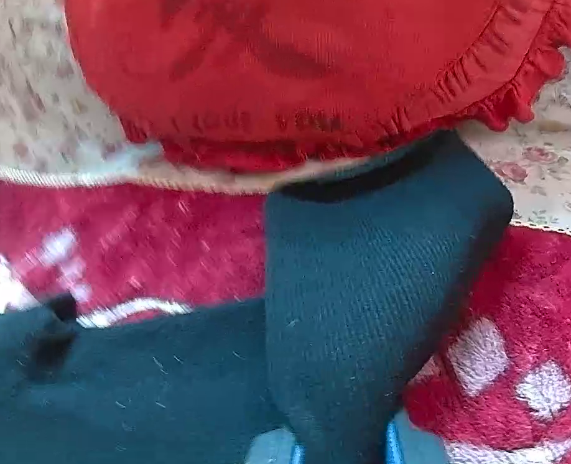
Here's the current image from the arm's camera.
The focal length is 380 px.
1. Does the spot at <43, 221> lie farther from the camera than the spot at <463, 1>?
yes
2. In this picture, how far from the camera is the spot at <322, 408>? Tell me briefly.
9.9 cm or so.
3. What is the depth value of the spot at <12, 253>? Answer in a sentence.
It's about 28.8 cm away.
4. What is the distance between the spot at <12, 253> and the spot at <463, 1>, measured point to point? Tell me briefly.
Around 39.6 cm.
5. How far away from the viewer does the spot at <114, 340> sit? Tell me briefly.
Roughly 16.0 cm.
